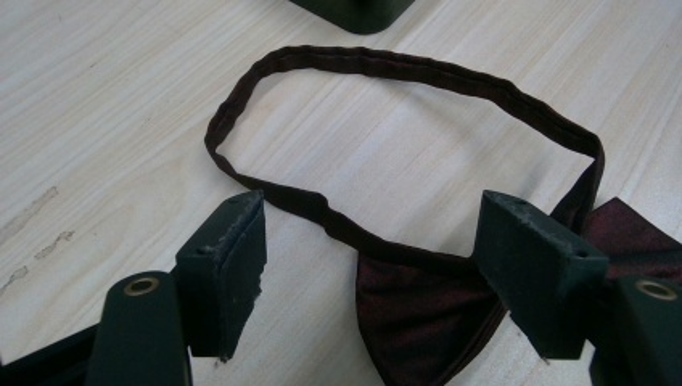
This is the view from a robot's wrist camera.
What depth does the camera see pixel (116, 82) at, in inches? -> about 7.6 inches
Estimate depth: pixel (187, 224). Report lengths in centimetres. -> about 15.8 centimetres
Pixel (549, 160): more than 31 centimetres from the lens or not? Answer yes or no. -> no
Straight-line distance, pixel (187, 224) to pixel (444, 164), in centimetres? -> about 12.1 centimetres
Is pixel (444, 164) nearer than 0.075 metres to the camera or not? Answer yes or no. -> no
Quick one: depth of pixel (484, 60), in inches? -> about 7.2 inches
